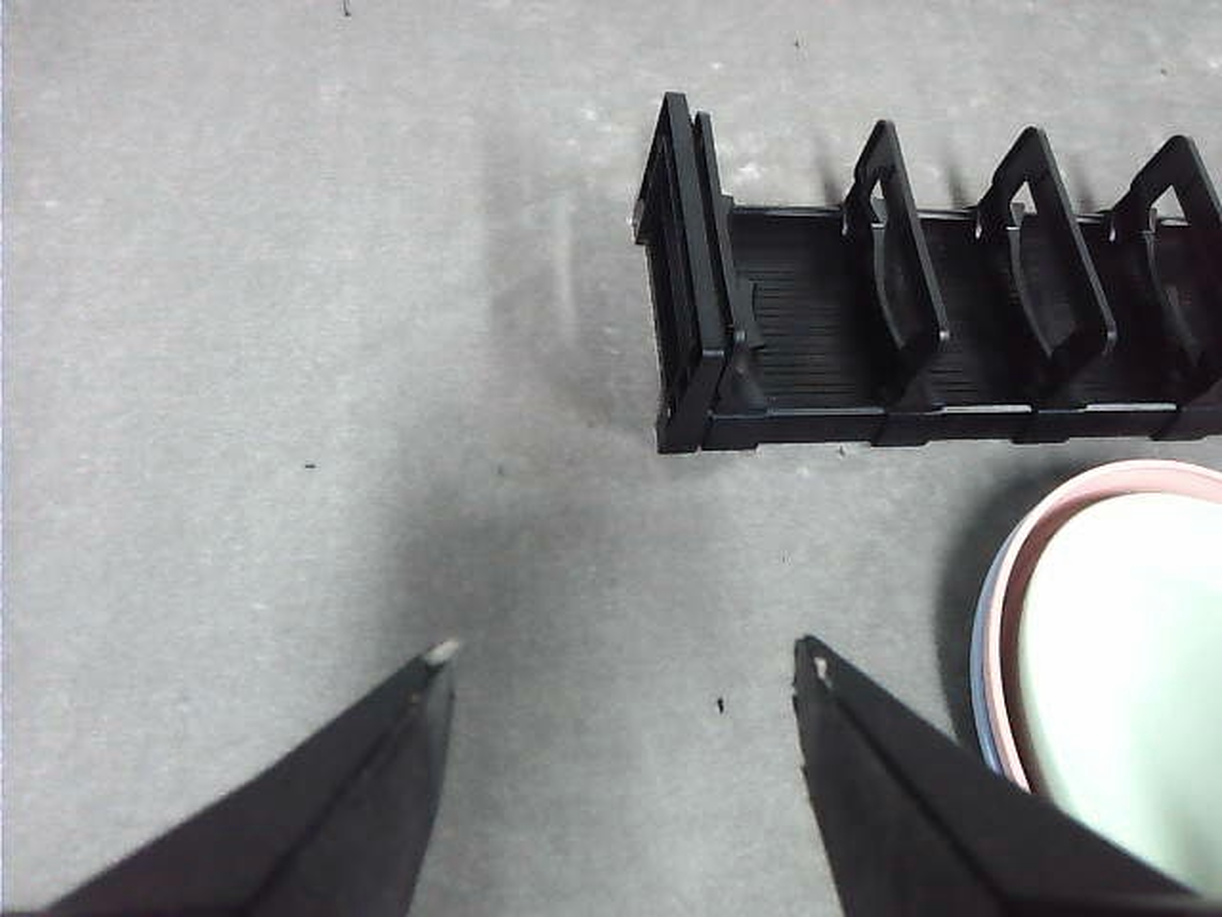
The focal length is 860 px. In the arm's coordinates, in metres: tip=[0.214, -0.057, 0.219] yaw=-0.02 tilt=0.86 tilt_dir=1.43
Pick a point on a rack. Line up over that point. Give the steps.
Rack: pixel (919, 363)
Where the gripper would land: (549, 823)
Gap right in the image ≈ 0.133 m
Gap up in the image ≈ 0.158 m
Image right, in the arm's axes = (cos(yaw), sin(yaw)) = (cos(-0.02), sin(-0.02)) = (1.000, -0.020)
Image up, in the arm's axes = (-sin(yaw), cos(yaw)) = (0.020, 1.000)
Move = gap right × image right + gap up × image up = 0.133 × (1.000, -0.020) + 0.158 × (0.020, 1.000) = (0.136, 0.155) m
New position = tip + move = (0.214, -0.057) + (0.136, 0.155) = (0.350, 0.098) m
Length of the move = √(0.136² + 0.155²) = 0.206 m
Already lined up (within 0.02 m)? 0.206 ≥ 0.02, so no
